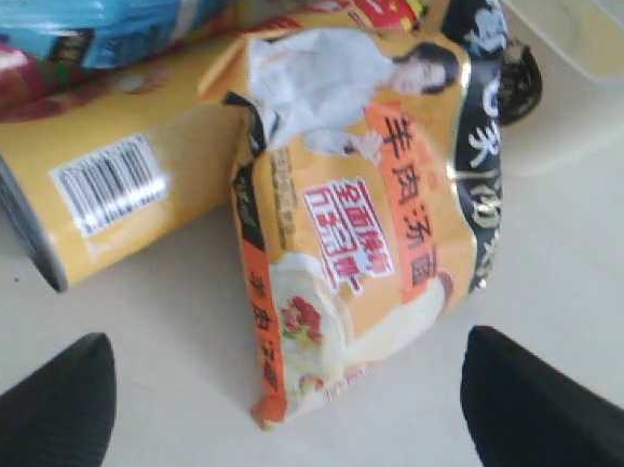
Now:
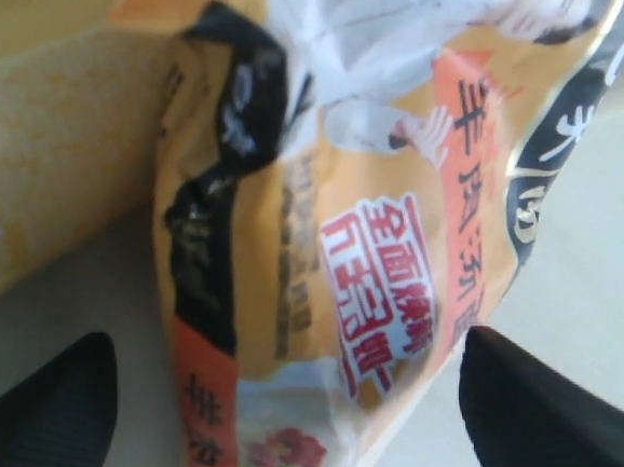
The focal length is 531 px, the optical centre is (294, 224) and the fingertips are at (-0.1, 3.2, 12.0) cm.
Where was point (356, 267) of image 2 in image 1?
[331, 216]
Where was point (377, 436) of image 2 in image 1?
[363, 329]
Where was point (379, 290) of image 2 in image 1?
[347, 231]
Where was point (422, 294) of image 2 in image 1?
[376, 237]
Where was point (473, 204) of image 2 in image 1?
[412, 189]
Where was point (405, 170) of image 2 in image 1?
[356, 165]
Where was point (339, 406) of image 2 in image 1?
[322, 287]
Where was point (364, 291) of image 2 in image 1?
[337, 230]
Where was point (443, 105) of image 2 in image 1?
[373, 130]
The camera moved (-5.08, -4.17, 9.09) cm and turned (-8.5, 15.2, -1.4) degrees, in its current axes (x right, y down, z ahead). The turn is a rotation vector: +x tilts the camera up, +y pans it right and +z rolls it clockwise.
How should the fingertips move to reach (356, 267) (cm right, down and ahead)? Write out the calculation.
In image 1: (331, 216)
Lens distortion: small
With the camera's turn undone = (331, 216) rotated by (8.5, -15.2, 1.4) degrees = (189, 134)
Shift in x = 189 − 356 = -167 px
Pixels from centre = 189 − 294 = -105 px
Depth = (focal length × move right − pixels from centre × move ahead) ÷ shift = (531 × (-5.08) − (-105) × 9.09) ÷ (-167) = (-2697.48 − (-954.45)) ÷ (-167) = -1743.03 ÷ (-167) = 10.4 cm
Right of the camera = (x − centre x) × depth ÷ focal length = (356 − 294) × 10.4 ÷ 531 = 1.2 cm
Down from the camera = (y − centre y) × depth ÷ focal length = (267 − 224) × 10.4 ÷ 531 = 0.8 cm
Offset = (right, down, depth) − fingertips = (1.2, 0.8, 10.4) − (-0.1, 3.2, 12.0) = (1.3, -2.4, -1.6) cm
Between the fingers? no
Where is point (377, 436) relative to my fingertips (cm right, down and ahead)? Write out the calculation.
In image 1: (363, 329)
Lens distortion: small
With the camera's turn undone = (363, 329) rotated by (8.5, -15.2, 1.4) degrees = (219, 248)
Shift in y = 248 − 436 = -188 px
Pixels from centre = 248 − 224 = 24 px
Depth = (focal length × move down − pixels from centre × move ahead) ÷ shift = (531 × (-4.17) − 24 × 9.09) ÷ (-188) = (-2214.27 − 218.16) ÷ (-188) = -2432.43 ÷ (-188) = 12.9 cm
Right of the camera = (x − centre x) × depth ÷ focal length = (377 − 294) × 12.9 ÷ 531 = 2.0 cm
Down from the camera = (y − centre y) × depth ÷ focal length = (436 − 224) × 12.9 ÷ 531 = 5.2 cm
Offset = (right, down, depth) − fingertips = (2.0, 5.2, 12.9) − (-0.1, 3.2, 12.0) = (2.1, 2.0, 0.9) cm
Between the fingers? no
